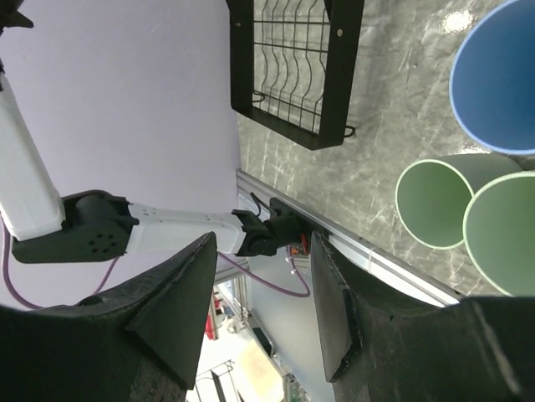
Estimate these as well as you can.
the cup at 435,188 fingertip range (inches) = 9
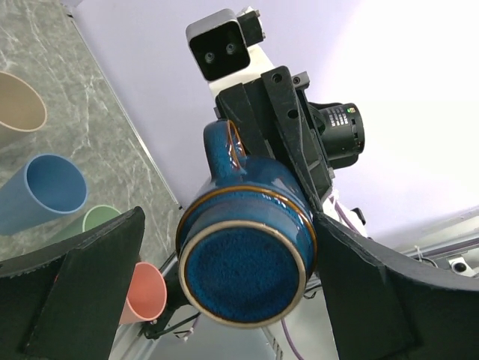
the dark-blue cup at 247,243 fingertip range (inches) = 2
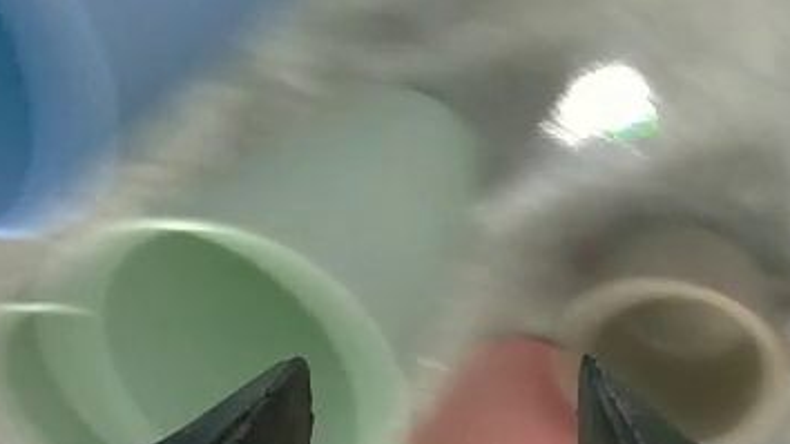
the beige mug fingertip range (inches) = 7
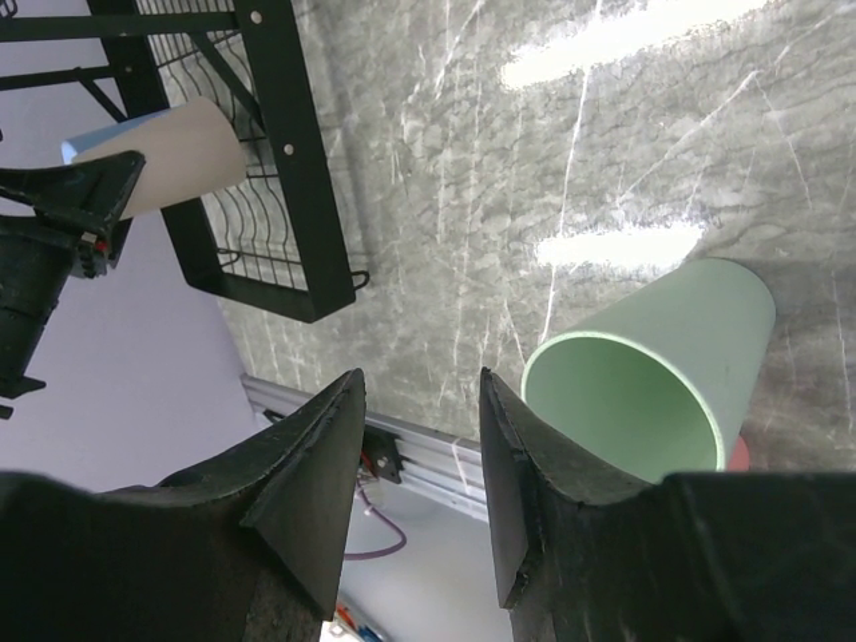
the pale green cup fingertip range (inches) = 7
